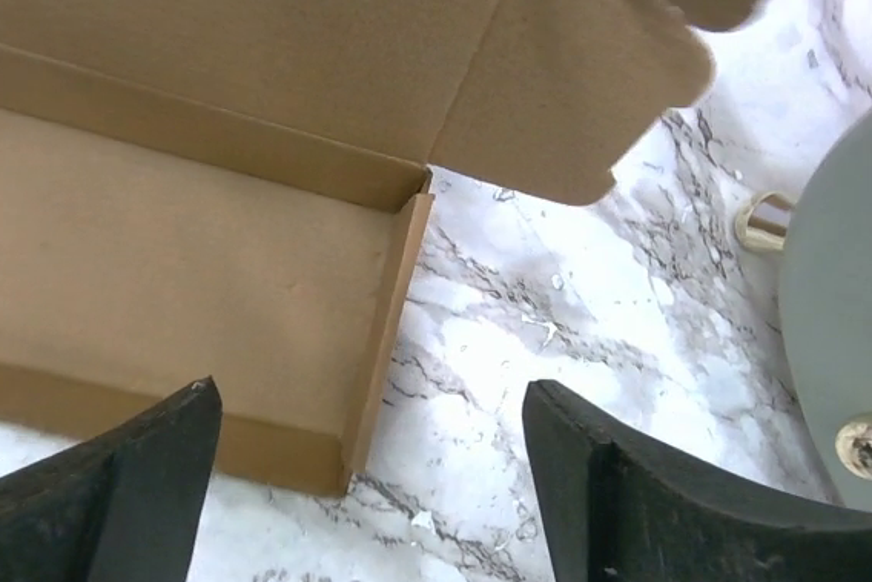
The horizontal offset in the image from the tool tip to the box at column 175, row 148 is 0.07 m to the left.
The box is at a depth of 0.21 m.
